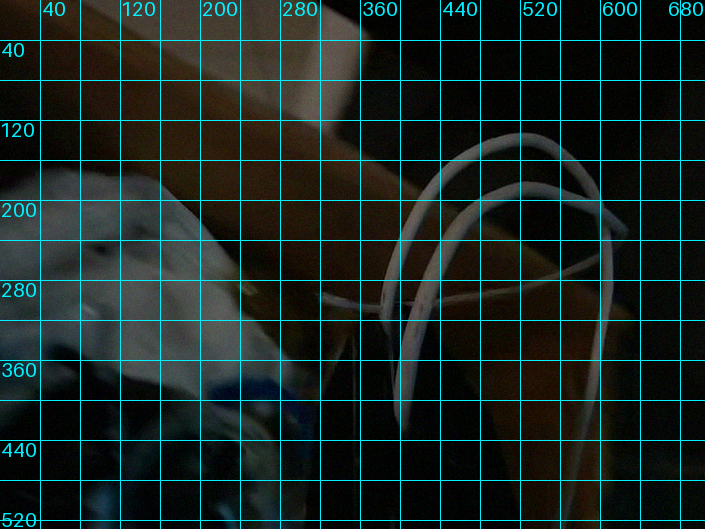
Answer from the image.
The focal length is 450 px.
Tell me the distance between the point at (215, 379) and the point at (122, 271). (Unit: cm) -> Best guess: 8.9 cm.
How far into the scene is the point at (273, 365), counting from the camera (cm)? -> Somewhere near 27.5 cm.
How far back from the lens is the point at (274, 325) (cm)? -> Maybe 29.1 cm.
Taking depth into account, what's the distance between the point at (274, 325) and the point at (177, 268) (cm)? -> They're about 7.2 cm apart.
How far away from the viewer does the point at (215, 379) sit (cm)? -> Maybe 25.9 cm.
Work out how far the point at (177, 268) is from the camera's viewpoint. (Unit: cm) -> Approximately 28.7 cm.
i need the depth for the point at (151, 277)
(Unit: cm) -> 27.7 cm.
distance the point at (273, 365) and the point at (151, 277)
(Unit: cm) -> About 9.3 cm.
